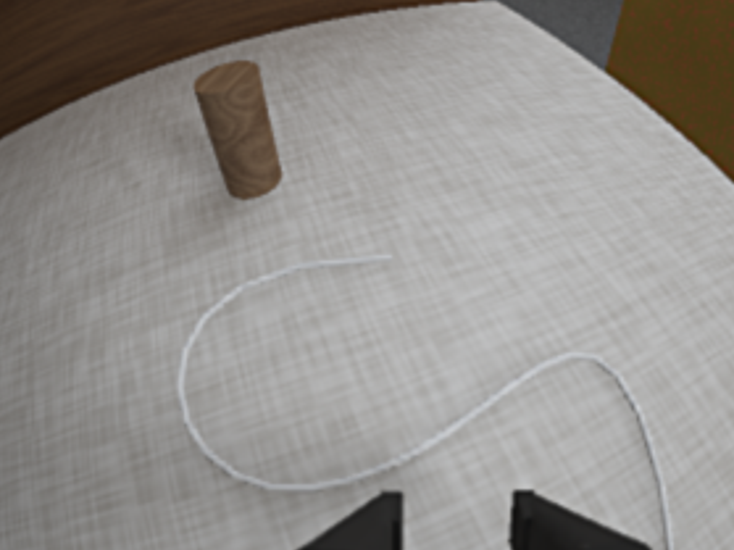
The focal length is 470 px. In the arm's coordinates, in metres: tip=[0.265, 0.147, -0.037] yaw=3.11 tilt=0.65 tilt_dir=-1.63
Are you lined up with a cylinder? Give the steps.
Cylinder: pixel (240, 127)
Spot straight below the gripper: (449, 532)
Offset right in the image: about -0.111 m
Offset up in the image: about 0.183 m
Image right, in the arm's axes = (cos(yaw), sin(yaw)) = (cos(3.11), sin(3.11)) = (-1.000, 0.032)
Image up, in the arm's axes = (-sin(yaw), cos(yaw)) = (-0.032, -1.000)
Move = offset right * image right + offset up * image up = -0.111 * (-1.000, 0.032) + 0.183 * (-0.032, -1.000) = (0.105, -0.187) m
New position = tip + move = (0.265, 0.147) + (0.105, -0.187) = (0.370, -0.040) m
Length of the move = sqrt(0.105^2 + (-0.187)^2) = 0.214 m
Lined up (within 0.02 m)? 0.214 >= 0.02, so no
